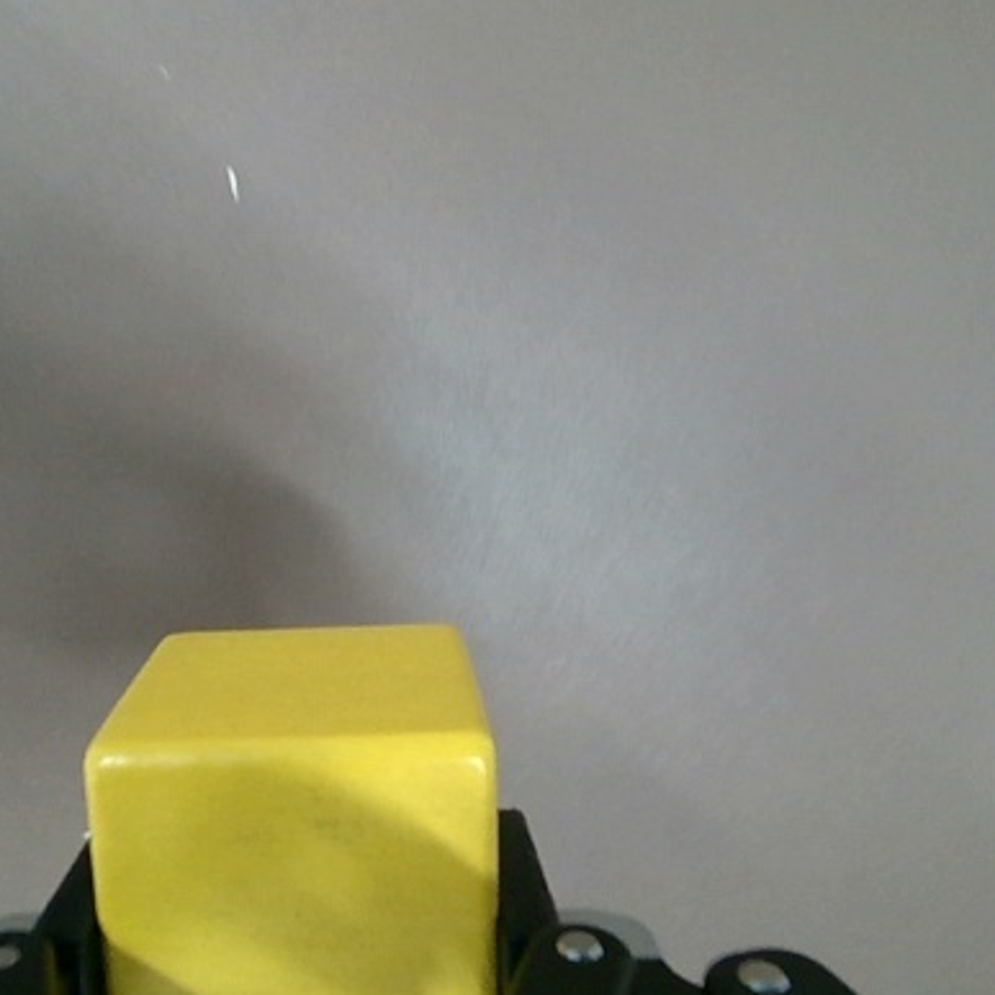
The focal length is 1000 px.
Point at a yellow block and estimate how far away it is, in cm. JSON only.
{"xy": [296, 788], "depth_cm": 11.7}
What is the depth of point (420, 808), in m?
0.12
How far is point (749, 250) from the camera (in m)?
0.25
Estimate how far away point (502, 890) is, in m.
0.13
